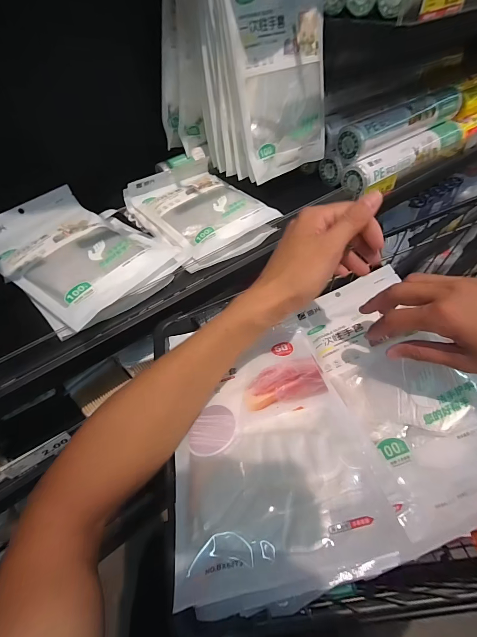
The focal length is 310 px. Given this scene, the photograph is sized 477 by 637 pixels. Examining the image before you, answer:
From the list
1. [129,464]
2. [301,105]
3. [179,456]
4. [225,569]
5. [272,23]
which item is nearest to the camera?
[225,569]

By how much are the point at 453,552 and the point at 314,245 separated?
53.4 centimetres

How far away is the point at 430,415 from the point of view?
0.319 metres

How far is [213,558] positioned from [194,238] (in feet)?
1.266

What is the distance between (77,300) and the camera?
0.369 metres

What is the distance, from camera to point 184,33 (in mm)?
472

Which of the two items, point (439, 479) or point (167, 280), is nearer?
point (439, 479)

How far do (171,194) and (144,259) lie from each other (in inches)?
7.66

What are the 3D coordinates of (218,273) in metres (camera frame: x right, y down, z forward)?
(-0.030, -0.067, 0.460)

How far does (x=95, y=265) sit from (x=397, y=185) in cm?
56.2

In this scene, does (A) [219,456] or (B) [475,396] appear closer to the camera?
(A) [219,456]

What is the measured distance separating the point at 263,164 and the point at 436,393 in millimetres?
396

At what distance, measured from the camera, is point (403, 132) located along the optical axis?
22.80 inches

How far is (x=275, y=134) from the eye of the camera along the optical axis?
1.593 feet

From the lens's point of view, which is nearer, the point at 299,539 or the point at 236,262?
the point at 299,539

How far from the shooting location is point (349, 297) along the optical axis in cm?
44.9

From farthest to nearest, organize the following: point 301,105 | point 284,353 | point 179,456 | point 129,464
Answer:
point 301,105
point 284,353
point 179,456
point 129,464

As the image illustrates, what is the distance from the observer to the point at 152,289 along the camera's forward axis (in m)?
0.426

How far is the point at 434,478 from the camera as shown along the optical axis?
30.8 centimetres

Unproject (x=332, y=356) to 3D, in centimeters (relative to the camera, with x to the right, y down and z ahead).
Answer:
(12.1, 4.9, 40.2)

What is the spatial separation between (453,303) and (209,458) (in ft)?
0.804

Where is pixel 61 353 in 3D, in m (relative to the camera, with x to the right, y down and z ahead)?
(-0.217, 0.043, 0.383)

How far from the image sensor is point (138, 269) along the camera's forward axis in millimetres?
403
